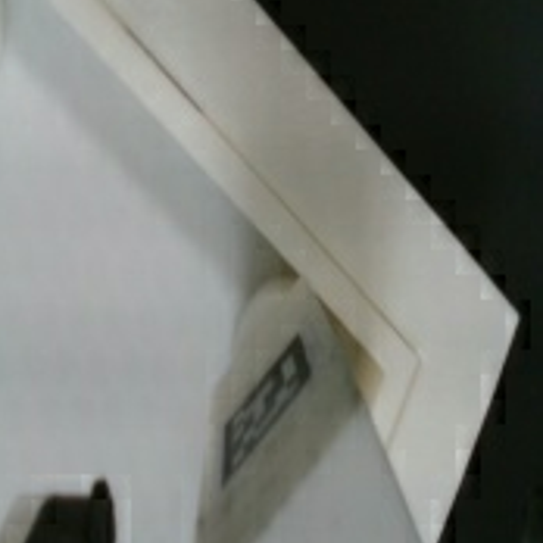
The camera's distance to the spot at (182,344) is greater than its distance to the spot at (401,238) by 24mm.
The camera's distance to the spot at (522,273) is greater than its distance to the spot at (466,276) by 28mm.
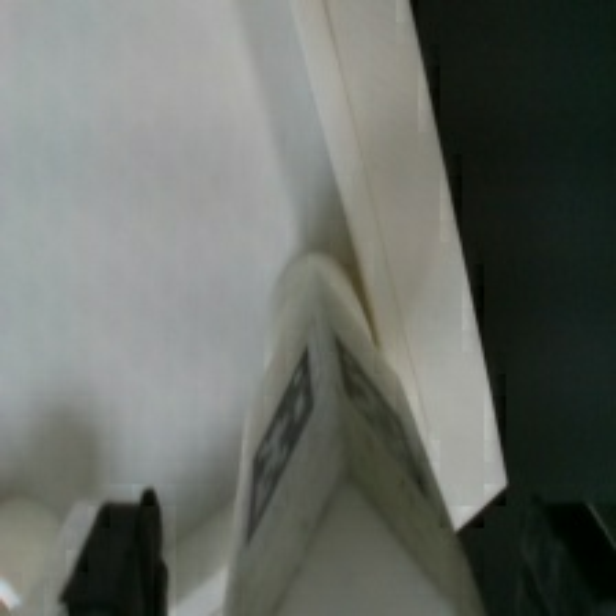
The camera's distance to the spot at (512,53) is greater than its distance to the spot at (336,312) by 40mm.
